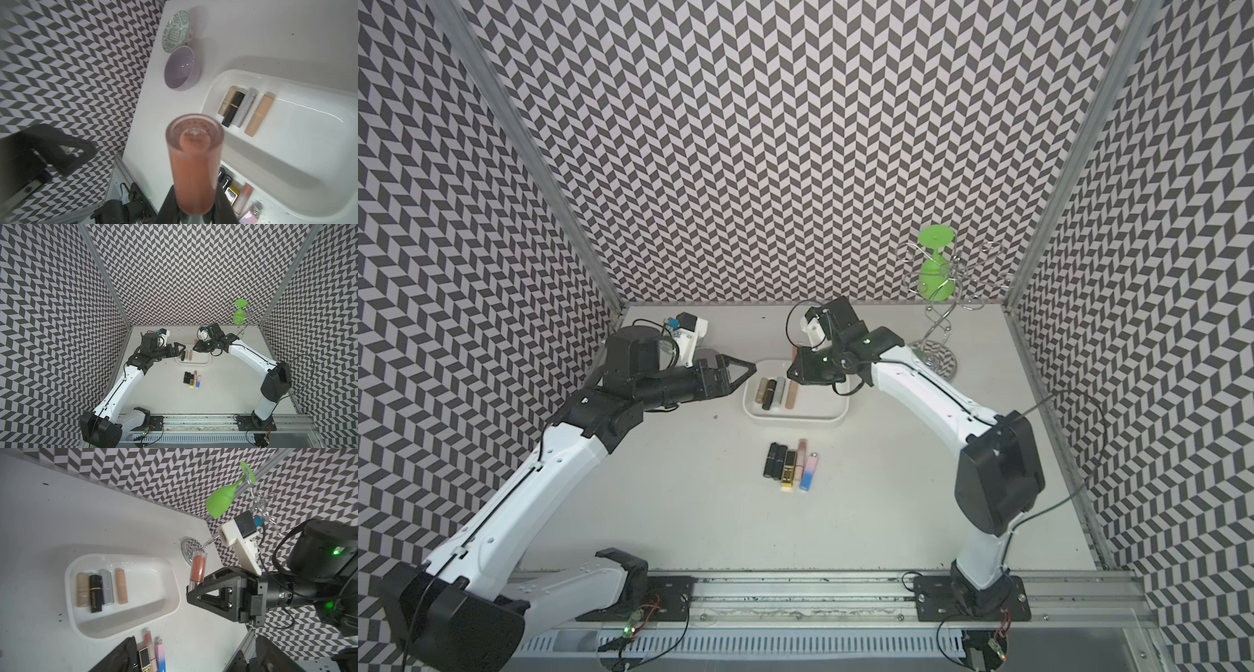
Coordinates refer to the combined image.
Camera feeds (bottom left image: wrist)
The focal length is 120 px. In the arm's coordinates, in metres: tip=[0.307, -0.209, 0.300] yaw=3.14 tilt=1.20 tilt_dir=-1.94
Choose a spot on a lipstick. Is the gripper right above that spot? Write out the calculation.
Lipstick: pixel (198, 568)
Where the gripper would land: (100, 651)
Offset right in the picture: about 0.042 m
Offset up in the picture: about 0.092 m
Picture right, in the arm's axes = (cos(yaw), sin(yaw)) = (cos(3.14), sin(3.14)) = (-1.000, 0.002)
Picture up, in the arm's axes = (-sin(yaw), cos(yaw)) = (-0.002, -1.000)
Move = offset right * picture right + offset up * picture up = 0.042 * (-1.000, 0.002) + 0.092 * (-0.002, -1.000) = (-0.042, -0.092) m
Target = tip + move = (0.307, -0.209) + (-0.042, -0.092) = (0.265, -0.301) m
Length of the move = sqrt((-0.042)^2 + (-0.092)^2) = 0.101 m
Lined up (within 0.02 m)? 0.101 >= 0.02, so no
